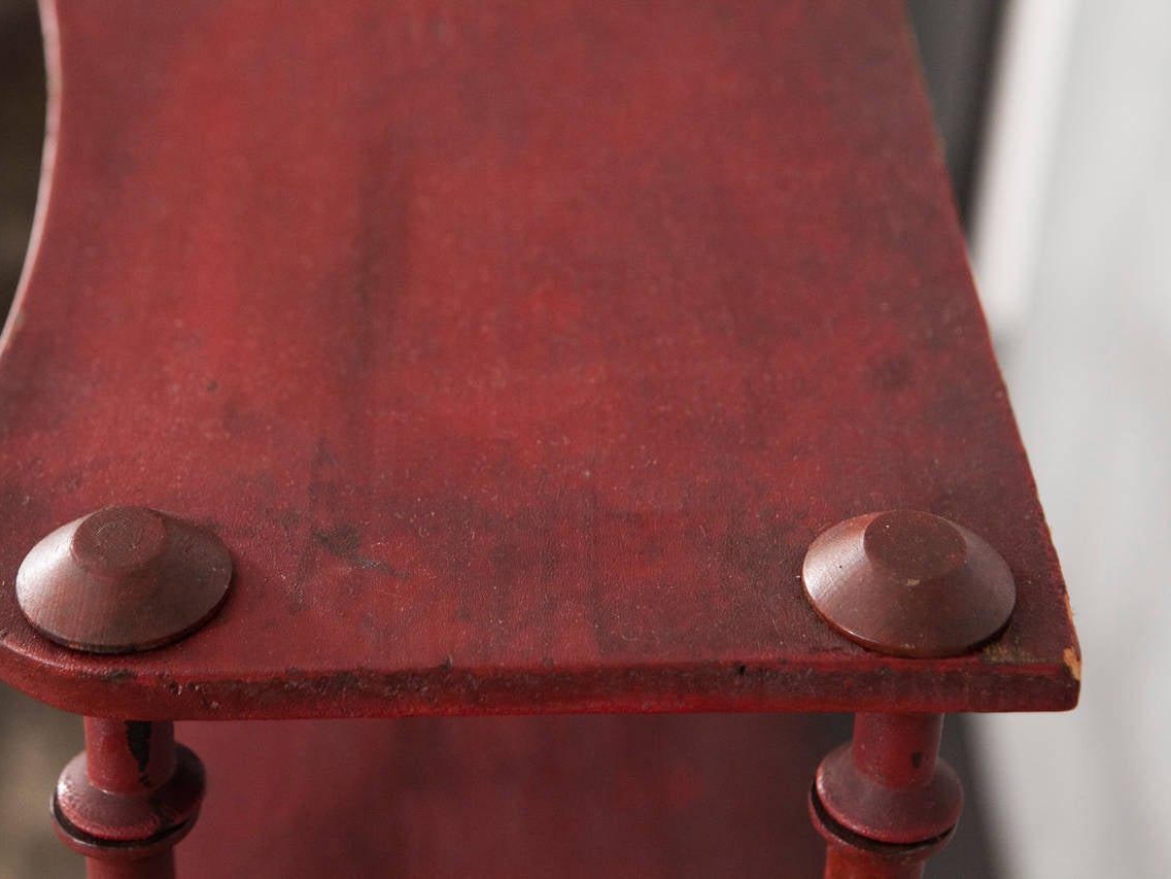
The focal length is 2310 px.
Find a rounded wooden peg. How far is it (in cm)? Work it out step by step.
Position in the image: (907, 583)
Endpoints: (804, 565), (1013, 602)
Apparent size = sqrt((1013 - 804)^2 + (602 - 565)^2) = 212 px
Actual size ≈ 4.4 cm
Distance from the camera = focal length * actual size / apparent size = 2310 * 4.4 / 212 = 47.9 cm
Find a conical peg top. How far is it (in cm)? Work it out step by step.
Position in the image: (124, 581)
Endpoints: (18, 592), (232, 568)
Apparent size = sqrt((232 - 18)^2 + (592 - 568)^2) = 215 px
Actual size ≈ 4.6 cm
Distance from the camera = focal length * actual size / apparent size = 2310 * 4.6 / 215 = 49.4 cm
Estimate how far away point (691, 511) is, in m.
0.526
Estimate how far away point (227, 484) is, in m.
0.532
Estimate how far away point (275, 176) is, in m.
0.628
